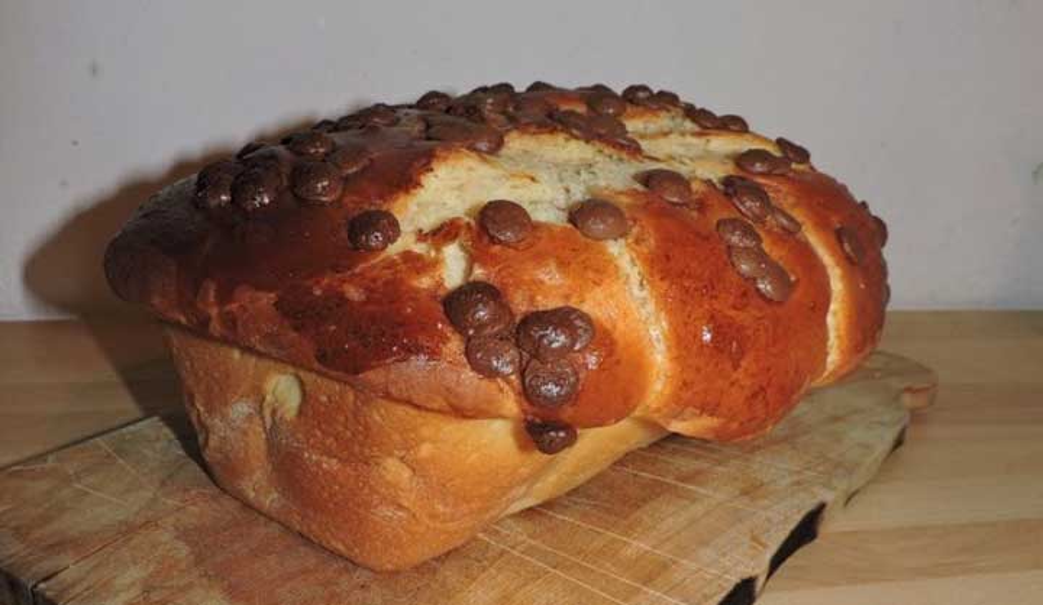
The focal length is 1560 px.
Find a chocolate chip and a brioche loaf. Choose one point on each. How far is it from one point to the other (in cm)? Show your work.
Chocolate chip: pixel (555, 332), depth ≈ 41.6 cm
Brioche loaf: pixel (494, 303), depth ≈ 41.6 cm
Offset in the image plane ≈ 1.8 cm
Depth offset = 41.6 − 41.6 = 0.0 cm
Distance = √(offset in the image plane² + depth offset²) = √(1.8² + 0.0²) = 1.8 cm
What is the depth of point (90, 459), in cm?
51.2
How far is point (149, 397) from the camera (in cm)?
60.2
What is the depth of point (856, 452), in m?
0.541
